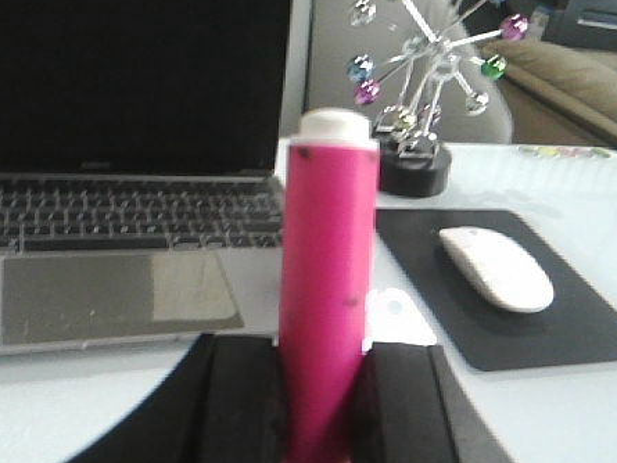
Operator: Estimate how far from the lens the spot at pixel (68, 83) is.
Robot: 51.8 cm
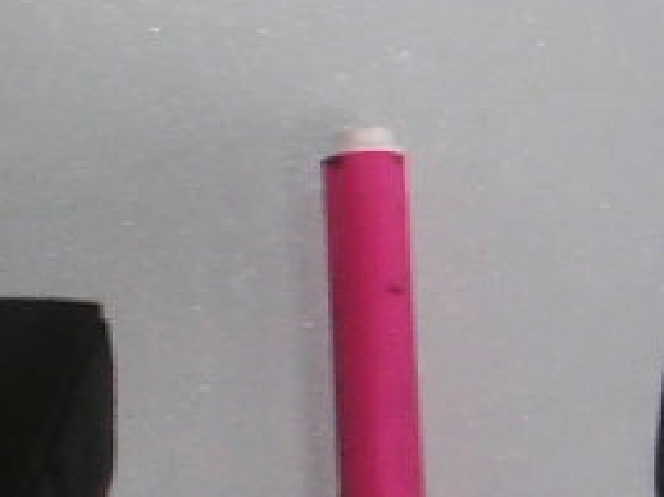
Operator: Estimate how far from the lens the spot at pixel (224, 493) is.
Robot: 24.1 cm
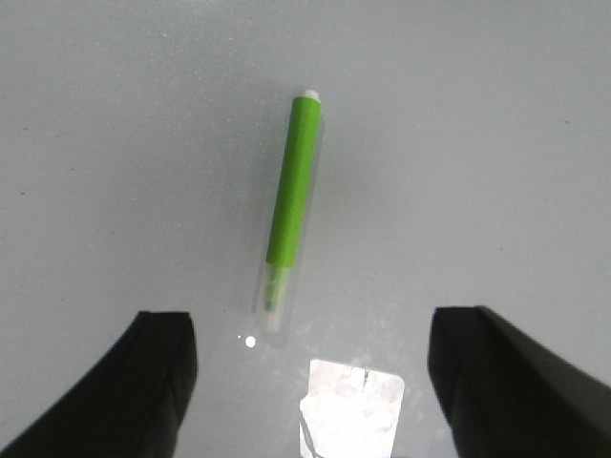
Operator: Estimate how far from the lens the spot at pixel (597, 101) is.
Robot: 27.3 cm
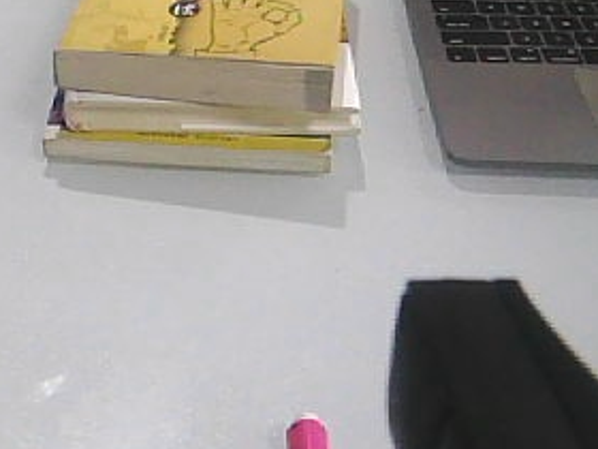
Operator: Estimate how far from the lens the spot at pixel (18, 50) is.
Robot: 62.2 cm
